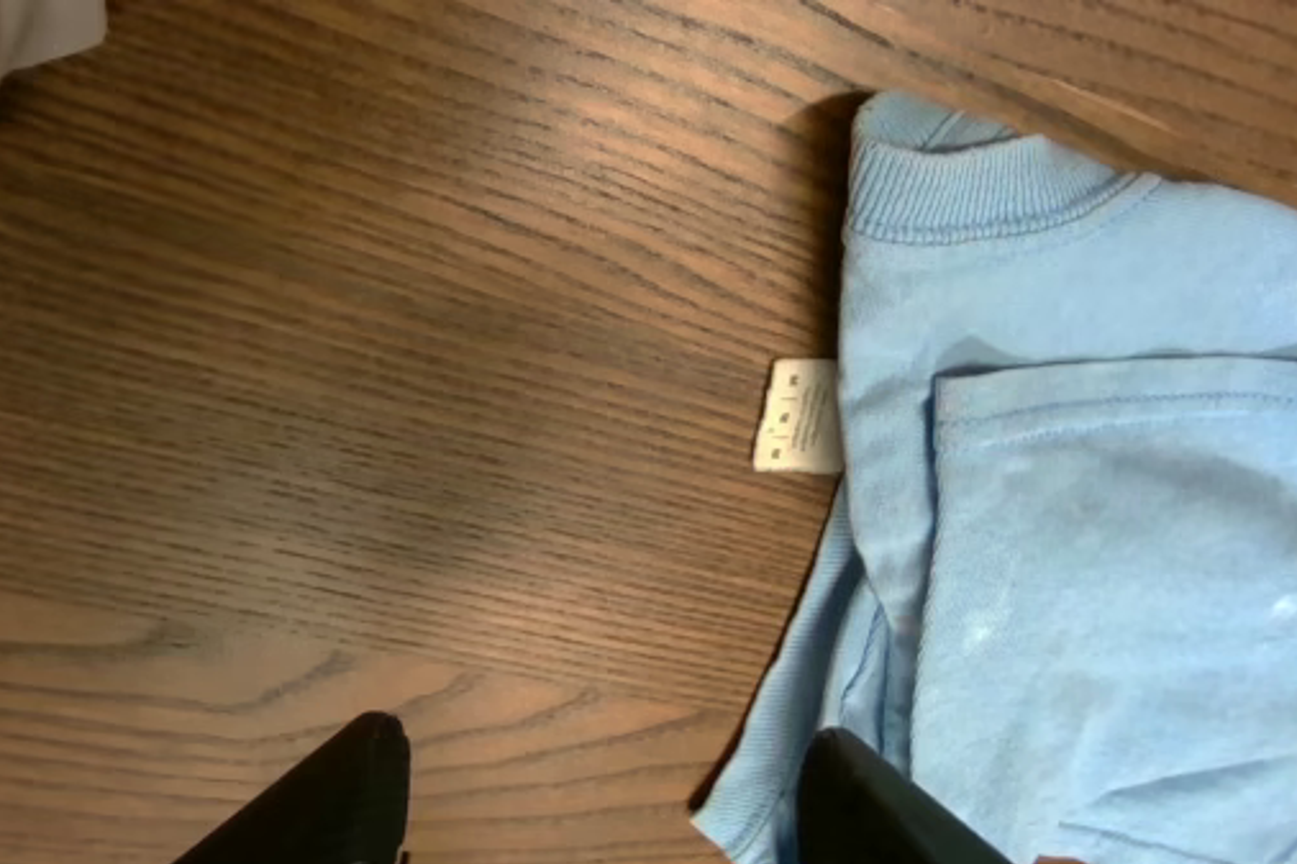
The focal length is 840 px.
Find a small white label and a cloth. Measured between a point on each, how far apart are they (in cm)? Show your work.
Small white label: pixel (798, 437), depth ~ 18.8 cm
Cloth: pixel (1111, 619), depth ~ 19.7 cm
Gap across the image ~ 8.8 cm
Depth gap = 19.7 - 18.8 = 0.9 cm
Distance = sqrt(gap across the image**2 + depth gap**2) = sqrt(8.8**2 + 0.9**2) = 8.8 cm
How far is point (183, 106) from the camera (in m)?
0.144
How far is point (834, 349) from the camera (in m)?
0.181
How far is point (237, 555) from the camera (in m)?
0.180
